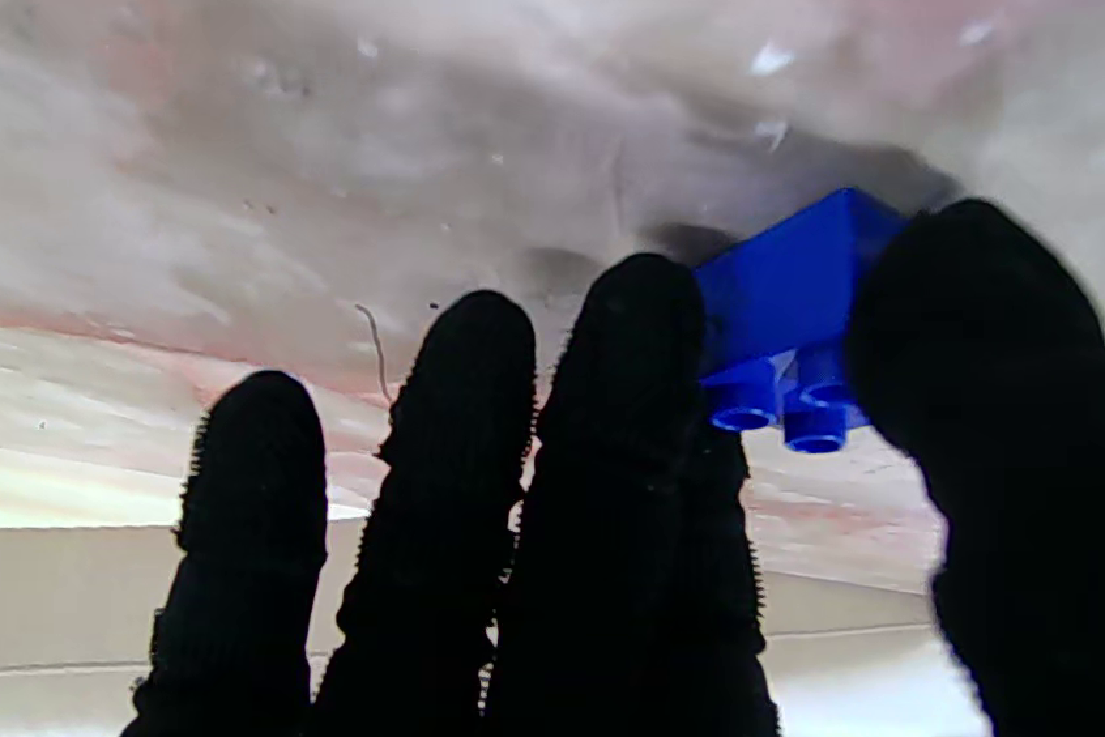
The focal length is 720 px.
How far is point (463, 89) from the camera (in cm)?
8.3
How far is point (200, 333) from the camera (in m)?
0.163
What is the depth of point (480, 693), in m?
0.097
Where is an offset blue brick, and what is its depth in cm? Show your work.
Location: (780, 282)
Endpoints: (764, 426), (807, 208)
Span in pixels = sqrt((807 - 764)**2 + (426 - 208)**2) = 222 px
True span ~ 3.1 cm
Distance from the camera = focal length * true span / span in pixels = 720 * 3.1 / 222 = 10.1 cm
